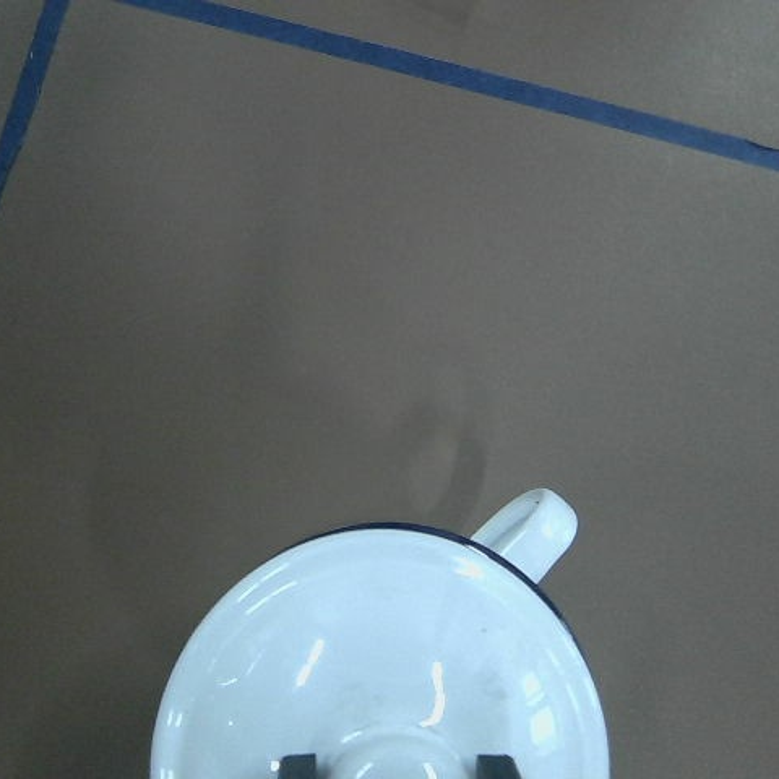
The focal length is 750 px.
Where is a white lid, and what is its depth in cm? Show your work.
Location: (377, 666)
Endpoints: (193, 633), (570, 633)
Size in pixels = 570 − 193 = 377 px
Actual size ≈ 9.0 cm
Depth = focal length × actual size ÷ size in pixels = 750 × 9.0 ÷ 377 = 17.9 cm
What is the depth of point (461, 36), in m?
0.31
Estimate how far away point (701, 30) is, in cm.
31.5
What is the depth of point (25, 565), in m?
0.29
